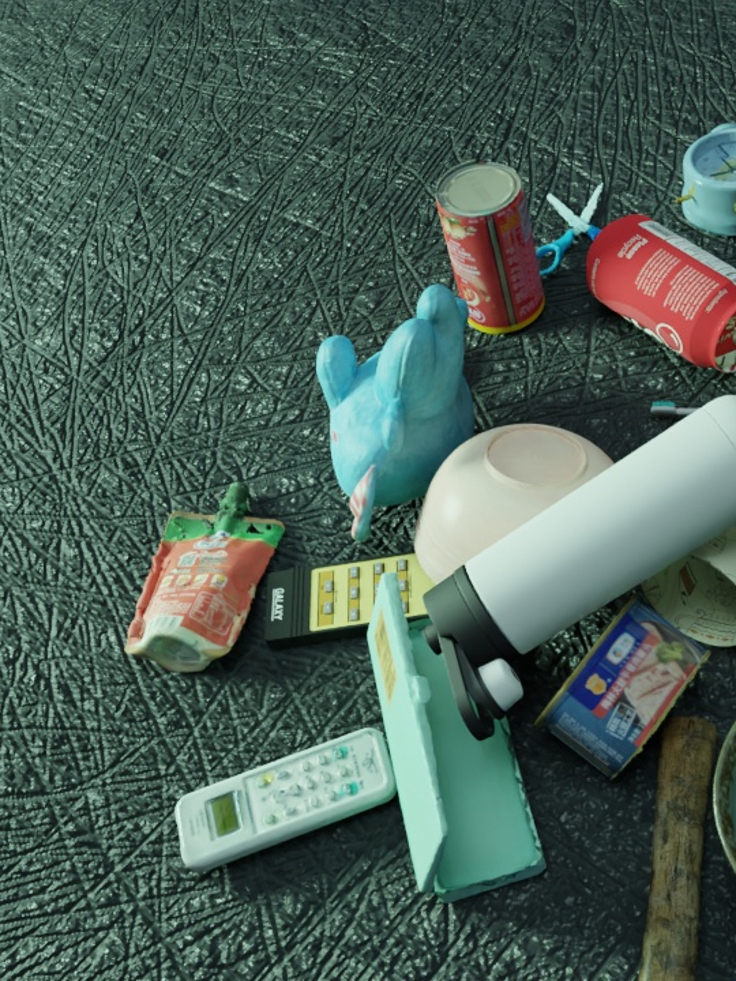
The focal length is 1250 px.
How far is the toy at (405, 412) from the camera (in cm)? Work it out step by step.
Edge pixels: (332, 336), (368, 539)
True size ~ 14.0 cm
Size in pixels = sqrt((368 - 332)**2 + (539 - 336)**2) = 206 px
Depth = focal length * true size / size in pixels = 1250 * 14.0 / 206 = 85.0 cm
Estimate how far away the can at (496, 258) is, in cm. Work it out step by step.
Edge pixels: (474, 162), (509, 333)
True size ~ 13.6 cm
Size in pixels = sqrt((509 - 474)**2 + (333 - 162)**2) = 175 px
Depth = focal length * true size / size in pixels = 1250 * 13.6 / 175 = 97.1 cm
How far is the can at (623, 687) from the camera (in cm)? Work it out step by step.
Edge pixels: (672, 626), (576, 752)
True size ~ 9.5 cm
Size in pixels = sqrt((672 - 576)**2 + (752 - 626)**2) = 158 px
Depth = focal length * true size / size in pixels = 1250 * 9.5 / 158 = 75.2 cm
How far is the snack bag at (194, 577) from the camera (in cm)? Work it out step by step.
Edge pixels: (243, 484), (164, 668)
True size ~ 14.1 cm
Size in pixels = sqrt((243 - 164)**2 + (668 - 484)**2) = 200 px
Depth = focal length * true size / size in pixels = 1250 * 14.1 / 200 = 88.1 cm
